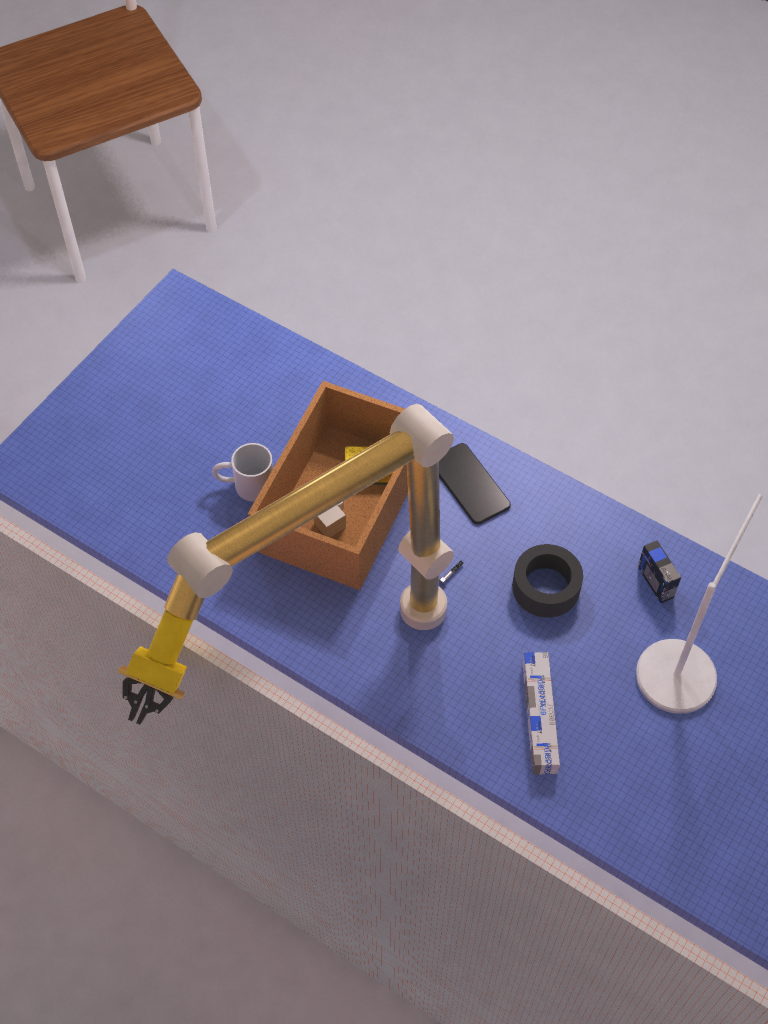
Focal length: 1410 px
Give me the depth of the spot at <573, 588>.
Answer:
8 ft
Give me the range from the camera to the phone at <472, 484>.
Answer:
8 ft
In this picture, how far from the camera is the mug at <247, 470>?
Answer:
8 ft
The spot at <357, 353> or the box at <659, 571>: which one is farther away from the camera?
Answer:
The spot at <357, 353>
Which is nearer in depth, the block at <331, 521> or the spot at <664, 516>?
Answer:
The block at <331, 521>
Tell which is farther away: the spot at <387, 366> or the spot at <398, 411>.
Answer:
The spot at <387, 366>
